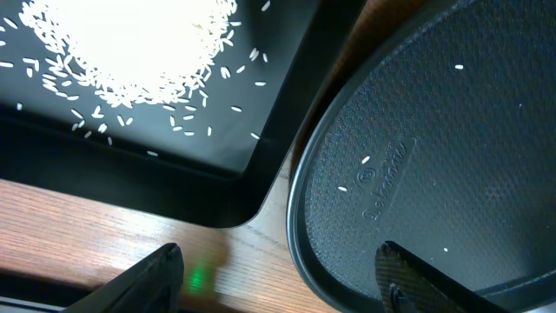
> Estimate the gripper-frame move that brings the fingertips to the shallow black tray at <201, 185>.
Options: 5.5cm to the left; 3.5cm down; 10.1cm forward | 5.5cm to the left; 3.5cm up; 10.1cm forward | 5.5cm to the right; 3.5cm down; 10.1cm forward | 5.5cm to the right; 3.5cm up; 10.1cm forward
5.5cm to the left; 3.5cm down; 10.1cm forward
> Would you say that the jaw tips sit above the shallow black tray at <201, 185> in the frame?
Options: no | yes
no
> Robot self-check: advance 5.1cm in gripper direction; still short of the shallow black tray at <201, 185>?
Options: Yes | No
Yes
